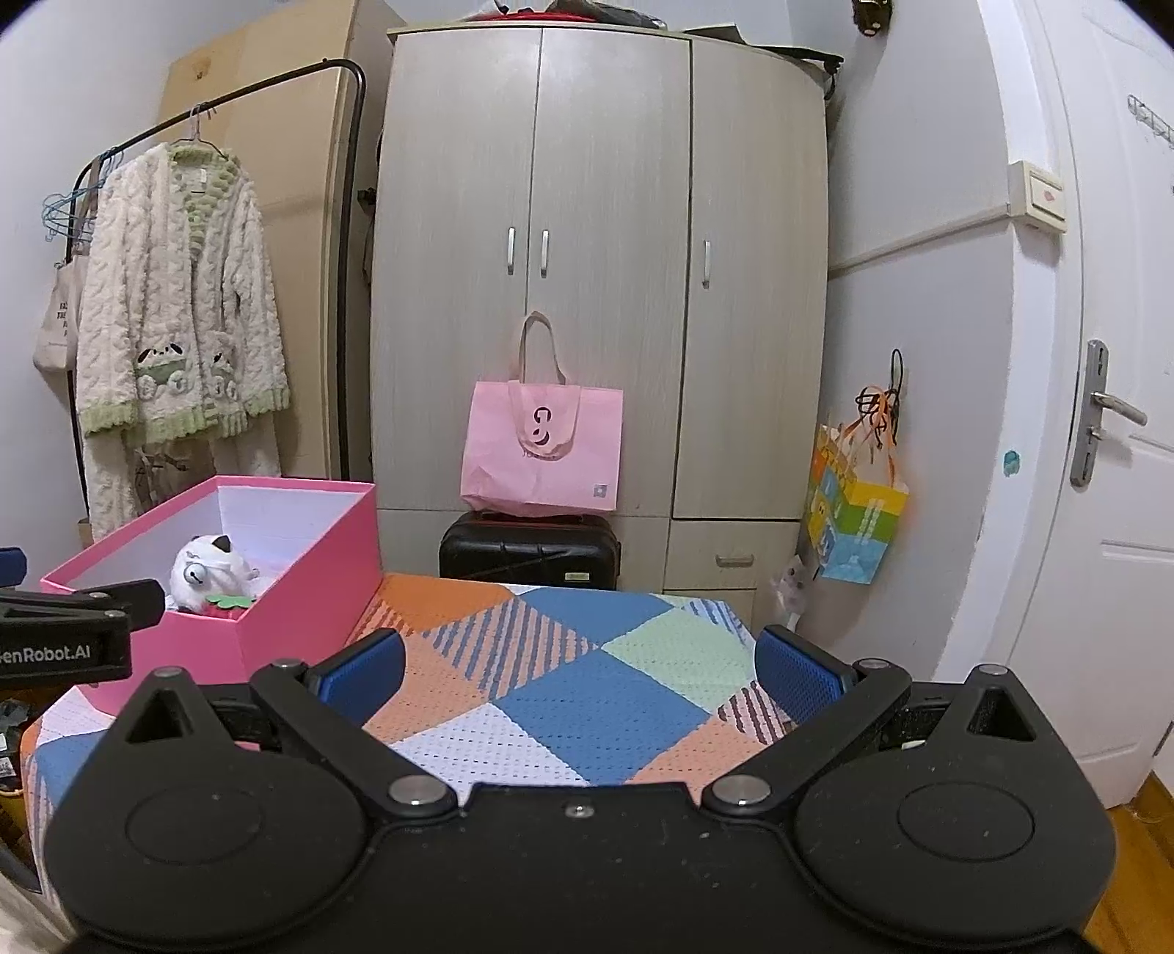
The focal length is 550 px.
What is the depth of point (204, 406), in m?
0.949
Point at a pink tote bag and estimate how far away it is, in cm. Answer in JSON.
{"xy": [544, 448], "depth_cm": 109.9}
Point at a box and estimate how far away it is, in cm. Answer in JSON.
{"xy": [309, 588], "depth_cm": 36.5}
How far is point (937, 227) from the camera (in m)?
0.686
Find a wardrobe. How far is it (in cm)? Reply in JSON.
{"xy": [602, 257], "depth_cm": 109.7}
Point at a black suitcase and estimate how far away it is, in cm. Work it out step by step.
Location: (529, 555)
Endpoints: (440, 543), (621, 553)
Span in pixels = sqrt((621 - 440)^2 + (553 - 543)^2) = 181 px
Actual span ≈ 35.8 cm
Depth = focal length * actual span / span in pixels = 550 * 35.8 / 181 = 108.8 cm
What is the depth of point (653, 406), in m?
1.203
